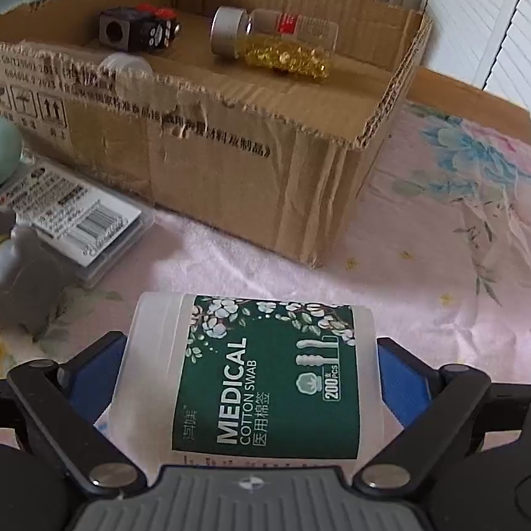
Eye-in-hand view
<question>If you measured straight from the cardboard box at (267, 157) to the green label at (267, 376) with a ruler, what would you get? No need to be exact. Don't use digits.</question>
<answer>ten centimetres</answer>
<question>gripper aperture needed for the green label? No need to be exact. Don't use digits.</question>
<answer>five centimetres</answer>
<question>Distance of the cardboard box from the lens? No need to be exact. Don't use digits.</question>
<answer>nineteen centimetres</answer>
